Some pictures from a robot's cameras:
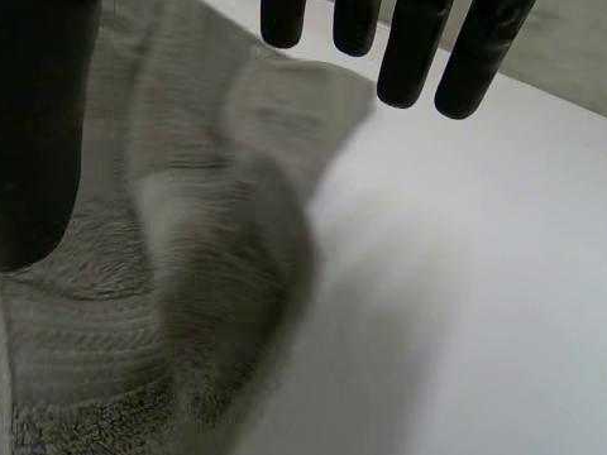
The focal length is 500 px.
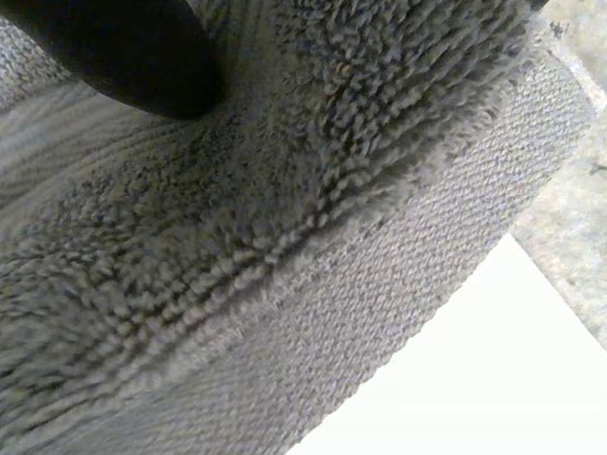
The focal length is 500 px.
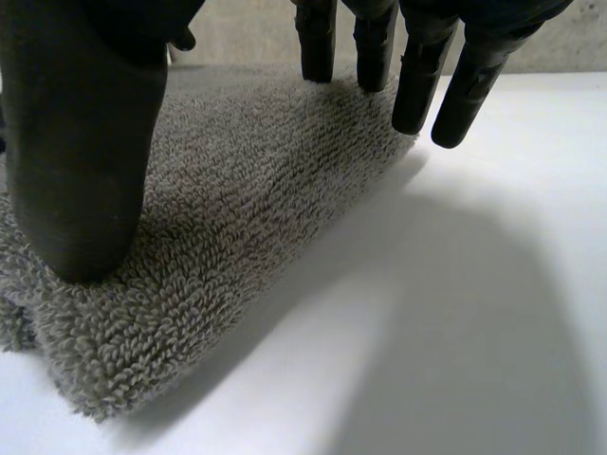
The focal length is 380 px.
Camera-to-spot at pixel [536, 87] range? The depth is 47.7cm.
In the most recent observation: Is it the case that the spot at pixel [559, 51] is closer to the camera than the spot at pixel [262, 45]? yep
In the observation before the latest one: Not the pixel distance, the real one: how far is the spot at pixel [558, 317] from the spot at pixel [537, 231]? My estimate is 8.9cm.
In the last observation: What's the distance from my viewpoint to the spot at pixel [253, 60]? It's roughly 76.1cm from the lens.
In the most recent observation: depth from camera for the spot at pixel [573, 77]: It's 48.5cm away.
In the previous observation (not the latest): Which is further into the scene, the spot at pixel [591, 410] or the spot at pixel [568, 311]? The more distant is the spot at pixel [568, 311].
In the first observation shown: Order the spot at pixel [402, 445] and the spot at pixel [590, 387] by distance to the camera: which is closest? The spot at pixel [402, 445].
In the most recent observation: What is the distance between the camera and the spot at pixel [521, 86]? Close to 48.8cm.
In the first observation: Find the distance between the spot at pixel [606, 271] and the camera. Around 42.0cm.
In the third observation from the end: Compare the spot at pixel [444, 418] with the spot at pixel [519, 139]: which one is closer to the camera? The spot at pixel [444, 418] sits closer.
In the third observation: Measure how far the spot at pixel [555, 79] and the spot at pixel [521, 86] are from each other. About 4.4cm.
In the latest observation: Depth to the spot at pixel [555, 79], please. Approximately 48.7cm.
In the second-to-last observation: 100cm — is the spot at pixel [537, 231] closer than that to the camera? yep
